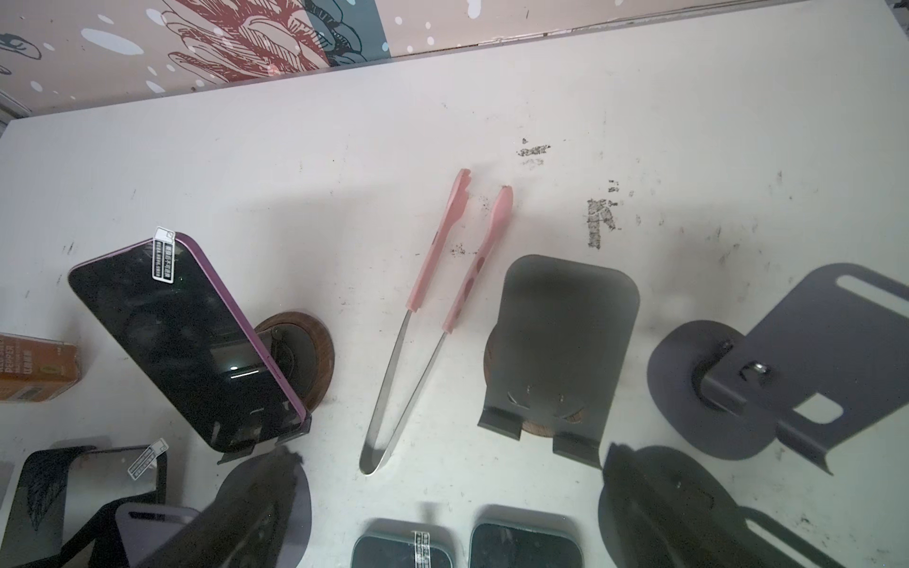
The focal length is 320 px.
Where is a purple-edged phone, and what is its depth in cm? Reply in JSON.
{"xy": [181, 328], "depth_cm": 19.1}
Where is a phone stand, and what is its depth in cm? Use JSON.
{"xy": [730, 383], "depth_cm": 17.2}
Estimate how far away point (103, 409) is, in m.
0.297
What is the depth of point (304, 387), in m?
0.260
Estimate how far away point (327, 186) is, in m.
0.341
